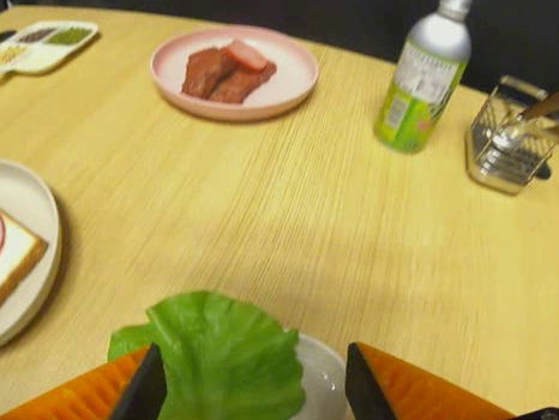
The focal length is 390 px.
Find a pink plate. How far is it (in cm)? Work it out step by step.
Pixel: (278, 96)
Endpoints: (152, 73), (317, 73)
Size in the image = 317 - 152 = 165 px
Real size ≈ 20.3 cm
Distance = focal length · real size / size in the image = 390 · 20.3 / 165 = 48.0 cm
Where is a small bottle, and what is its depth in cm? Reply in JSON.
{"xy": [438, 45], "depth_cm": 29.6}
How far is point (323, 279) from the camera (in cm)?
29.2
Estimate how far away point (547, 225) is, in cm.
34.4
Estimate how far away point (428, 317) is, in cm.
27.1
